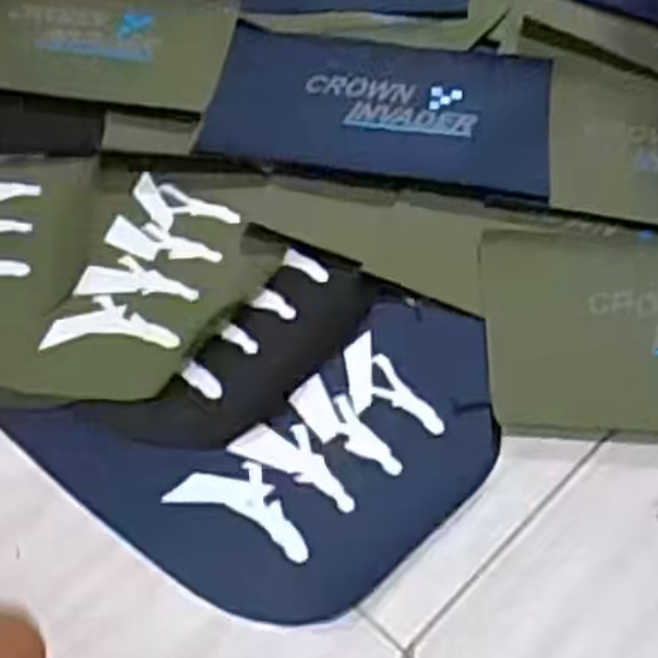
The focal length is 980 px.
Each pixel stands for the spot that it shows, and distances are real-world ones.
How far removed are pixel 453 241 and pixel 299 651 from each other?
372 millimetres

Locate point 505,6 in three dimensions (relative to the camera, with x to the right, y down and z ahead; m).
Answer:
(0.182, -0.333, 1.018)

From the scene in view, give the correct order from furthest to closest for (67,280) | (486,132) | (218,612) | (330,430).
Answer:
(486,132) > (67,280) > (330,430) > (218,612)

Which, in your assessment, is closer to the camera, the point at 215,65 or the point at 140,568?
the point at 140,568

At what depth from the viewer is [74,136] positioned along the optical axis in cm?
89.8

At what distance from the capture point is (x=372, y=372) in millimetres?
748

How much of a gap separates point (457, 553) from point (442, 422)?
0.342 ft

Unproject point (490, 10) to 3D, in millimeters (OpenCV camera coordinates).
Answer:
(165, -327, 1012)

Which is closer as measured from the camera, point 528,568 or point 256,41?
point 528,568

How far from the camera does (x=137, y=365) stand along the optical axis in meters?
0.742

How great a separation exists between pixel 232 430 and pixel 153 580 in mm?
127

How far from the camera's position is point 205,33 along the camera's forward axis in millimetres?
984

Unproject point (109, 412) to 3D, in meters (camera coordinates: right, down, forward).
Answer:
(-0.160, 0.061, 0.714)

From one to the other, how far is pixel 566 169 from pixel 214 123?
12.70 inches

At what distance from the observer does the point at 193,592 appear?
2.064ft

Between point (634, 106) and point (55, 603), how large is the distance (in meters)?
0.687

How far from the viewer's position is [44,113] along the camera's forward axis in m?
0.919

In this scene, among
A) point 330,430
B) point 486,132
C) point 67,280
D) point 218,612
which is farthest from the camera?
point 486,132

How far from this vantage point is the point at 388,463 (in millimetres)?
699

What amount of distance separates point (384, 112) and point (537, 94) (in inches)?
5.79

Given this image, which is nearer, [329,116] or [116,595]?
[116,595]

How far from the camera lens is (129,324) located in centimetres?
76.5

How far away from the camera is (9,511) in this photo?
0.652 m
